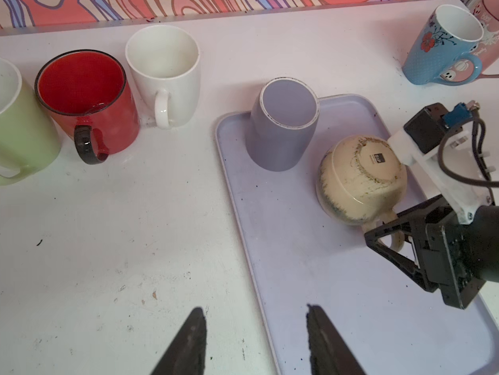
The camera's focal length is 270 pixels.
Given a maximum jaw aperture of 5 inches, is the upright grey-lilac mug @ (281, 131) too wide to be grasped between the jaws?
Answer:
no
When the lavender tray @ (285, 275) is moved to the upright grey-lilac mug @ (281, 131), is the motion up or down in the image?
Answer:
up
